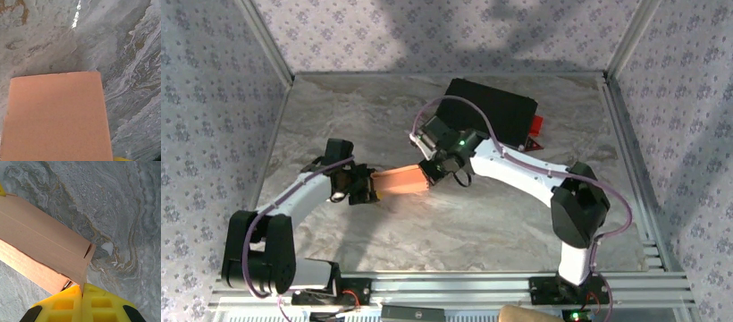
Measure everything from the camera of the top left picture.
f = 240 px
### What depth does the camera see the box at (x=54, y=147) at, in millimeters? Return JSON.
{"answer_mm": 85}

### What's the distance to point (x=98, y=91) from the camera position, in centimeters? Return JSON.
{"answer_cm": 10}

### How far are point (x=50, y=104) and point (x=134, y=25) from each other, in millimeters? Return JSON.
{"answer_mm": 51}

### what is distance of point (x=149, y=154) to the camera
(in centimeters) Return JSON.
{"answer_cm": 31}

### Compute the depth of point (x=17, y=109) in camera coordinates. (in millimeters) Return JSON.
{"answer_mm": 92}

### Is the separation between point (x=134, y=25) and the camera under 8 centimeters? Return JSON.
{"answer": false}

